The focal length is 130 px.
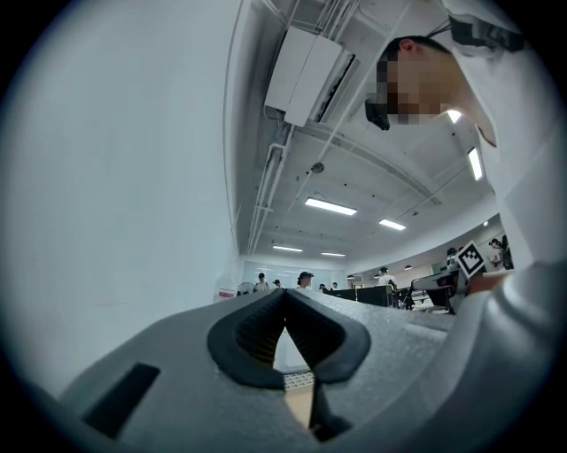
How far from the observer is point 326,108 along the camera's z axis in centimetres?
118.1

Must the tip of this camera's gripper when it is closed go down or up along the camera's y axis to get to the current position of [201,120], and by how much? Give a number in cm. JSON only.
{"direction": "up", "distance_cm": 56.4}

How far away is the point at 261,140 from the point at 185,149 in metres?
2.204

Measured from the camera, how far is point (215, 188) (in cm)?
103.6

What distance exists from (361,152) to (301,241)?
4306mm

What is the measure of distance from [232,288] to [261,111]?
2517 mm

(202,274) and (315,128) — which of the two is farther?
(315,128)

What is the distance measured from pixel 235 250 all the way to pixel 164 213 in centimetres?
329.7

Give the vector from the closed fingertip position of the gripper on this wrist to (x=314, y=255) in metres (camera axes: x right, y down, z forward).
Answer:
(1.321, 1.301, 5.545)

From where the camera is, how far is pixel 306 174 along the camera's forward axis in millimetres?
3053

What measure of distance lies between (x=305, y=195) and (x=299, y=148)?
146.4cm

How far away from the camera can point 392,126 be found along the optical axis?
1641 millimetres

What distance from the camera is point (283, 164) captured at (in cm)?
181.0

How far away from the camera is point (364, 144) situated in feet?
6.764

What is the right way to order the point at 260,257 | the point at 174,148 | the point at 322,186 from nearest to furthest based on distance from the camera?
the point at 174,148 → the point at 322,186 → the point at 260,257

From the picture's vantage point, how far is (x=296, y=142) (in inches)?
92.08

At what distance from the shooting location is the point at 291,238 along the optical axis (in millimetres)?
5829

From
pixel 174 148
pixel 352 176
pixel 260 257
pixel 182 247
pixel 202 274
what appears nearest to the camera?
pixel 174 148

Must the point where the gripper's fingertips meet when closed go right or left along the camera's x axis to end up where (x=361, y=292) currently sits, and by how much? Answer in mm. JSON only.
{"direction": "right", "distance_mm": 894}

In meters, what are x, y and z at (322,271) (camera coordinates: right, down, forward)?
(1.621, 1.984, 5.341)

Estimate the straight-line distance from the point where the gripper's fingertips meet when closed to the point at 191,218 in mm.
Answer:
830

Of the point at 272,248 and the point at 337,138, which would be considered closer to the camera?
the point at 337,138

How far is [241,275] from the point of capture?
4.892 m

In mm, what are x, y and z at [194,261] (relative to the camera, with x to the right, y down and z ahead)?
(-650, 273, 853)

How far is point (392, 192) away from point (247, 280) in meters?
5.739

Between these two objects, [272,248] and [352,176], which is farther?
[272,248]

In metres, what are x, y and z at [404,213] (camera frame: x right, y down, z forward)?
(4.210, -0.371, 3.719)
